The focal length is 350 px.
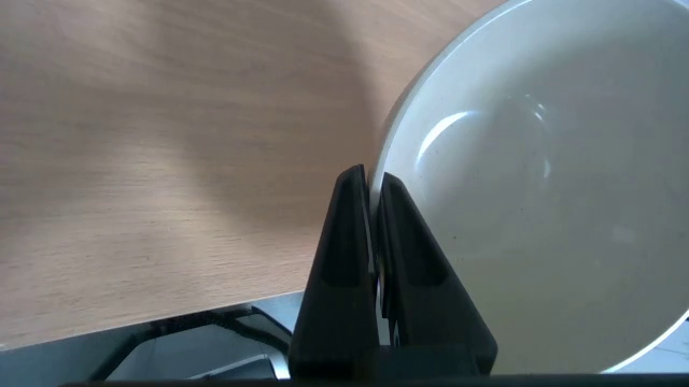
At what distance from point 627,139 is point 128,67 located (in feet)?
0.68

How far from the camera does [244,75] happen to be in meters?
0.16

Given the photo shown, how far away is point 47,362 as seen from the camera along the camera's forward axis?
2.243 ft

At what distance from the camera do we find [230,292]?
15.0 cm

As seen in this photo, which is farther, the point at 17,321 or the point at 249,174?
the point at 249,174

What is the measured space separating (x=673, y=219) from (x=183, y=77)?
21.3 centimetres

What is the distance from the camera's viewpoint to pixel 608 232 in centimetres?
15.6

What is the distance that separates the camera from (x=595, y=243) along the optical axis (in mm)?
158

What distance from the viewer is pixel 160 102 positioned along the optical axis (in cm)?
14.0

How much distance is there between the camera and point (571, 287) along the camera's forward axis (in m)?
0.16

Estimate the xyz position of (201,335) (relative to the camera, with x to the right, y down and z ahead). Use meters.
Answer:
(-0.273, 0.265, 0.671)

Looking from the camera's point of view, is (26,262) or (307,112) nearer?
(26,262)

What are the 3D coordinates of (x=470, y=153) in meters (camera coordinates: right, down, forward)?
(0.057, -0.021, 0.156)

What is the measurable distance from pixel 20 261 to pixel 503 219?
7.39 inches

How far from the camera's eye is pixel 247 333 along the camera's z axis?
72.4cm

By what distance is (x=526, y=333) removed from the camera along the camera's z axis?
5.94 inches

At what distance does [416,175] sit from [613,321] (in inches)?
4.09

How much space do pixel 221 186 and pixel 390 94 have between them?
0.12m

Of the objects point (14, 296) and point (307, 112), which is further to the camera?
point (307, 112)

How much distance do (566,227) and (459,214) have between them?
53 millimetres

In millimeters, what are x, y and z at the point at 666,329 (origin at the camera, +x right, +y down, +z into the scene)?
(128, 51, 135)
